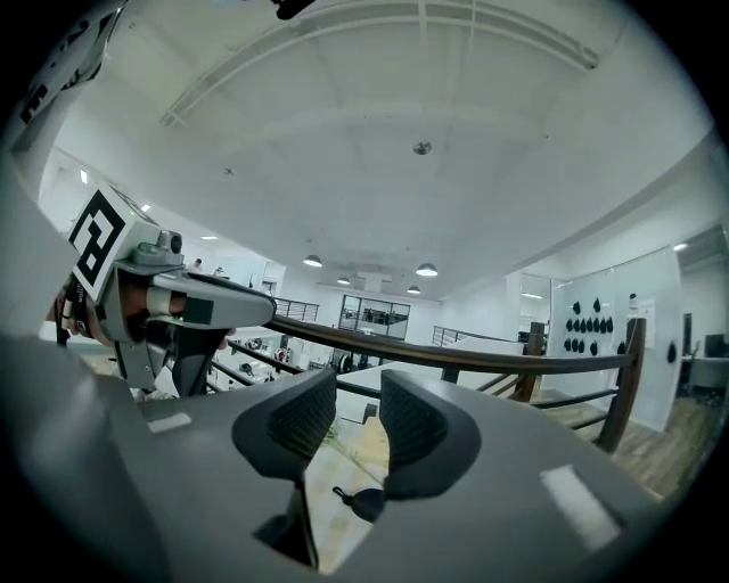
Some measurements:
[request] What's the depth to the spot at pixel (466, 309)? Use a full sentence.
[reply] The spot at pixel (466, 309) lies at roughly 435 centimetres from the camera.
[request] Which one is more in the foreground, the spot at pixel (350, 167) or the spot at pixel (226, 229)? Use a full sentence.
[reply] Between the spot at pixel (350, 167) and the spot at pixel (226, 229), the lens is nearest to the spot at pixel (350, 167).
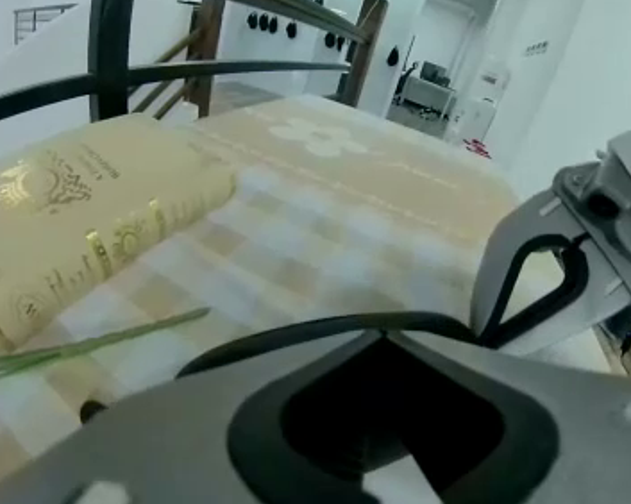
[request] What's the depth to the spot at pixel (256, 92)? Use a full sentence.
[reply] The spot at pixel (256, 92) lies at roughly 350 centimetres from the camera.
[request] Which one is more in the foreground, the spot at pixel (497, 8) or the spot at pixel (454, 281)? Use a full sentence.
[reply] Between the spot at pixel (497, 8) and the spot at pixel (454, 281), the lens is nearest to the spot at pixel (454, 281).
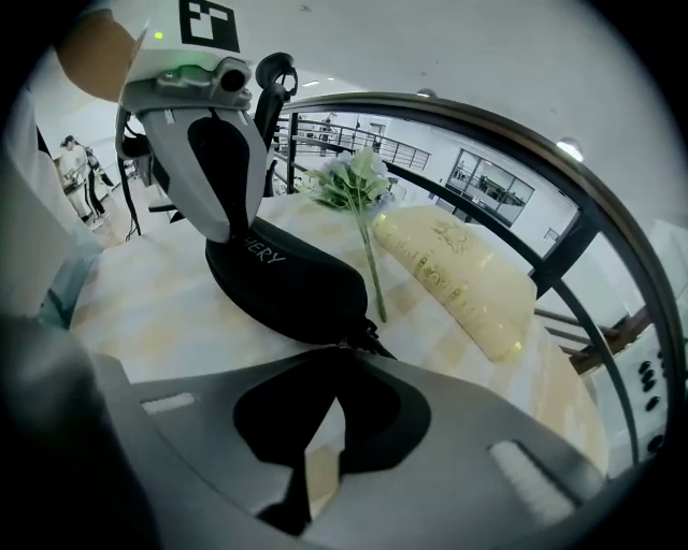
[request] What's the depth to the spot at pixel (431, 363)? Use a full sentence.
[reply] The spot at pixel (431, 363) lies at roughly 12 centimetres from the camera.
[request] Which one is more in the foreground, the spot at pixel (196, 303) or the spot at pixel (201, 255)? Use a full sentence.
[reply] Between the spot at pixel (196, 303) and the spot at pixel (201, 255), the lens is nearest to the spot at pixel (196, 303).
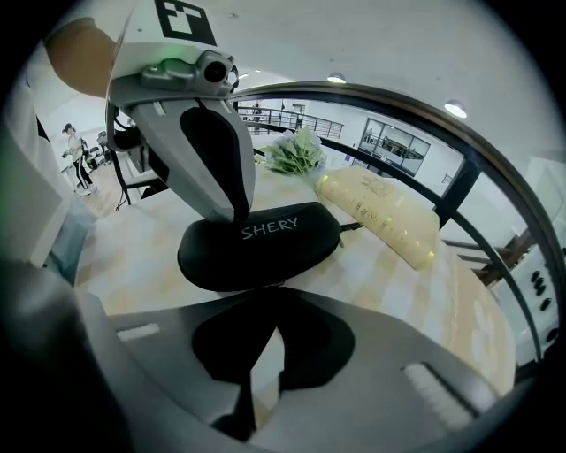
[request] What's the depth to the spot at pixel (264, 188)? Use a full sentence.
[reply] The spot at pixel (264, 188) lies at roughly 25 centimetres from the camera.
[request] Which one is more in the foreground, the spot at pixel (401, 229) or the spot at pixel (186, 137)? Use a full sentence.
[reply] Between the spot at pixel (401, 229) and the spot at pixel (186, 137), the lens is nearest to the spot at pixel (186, 137).
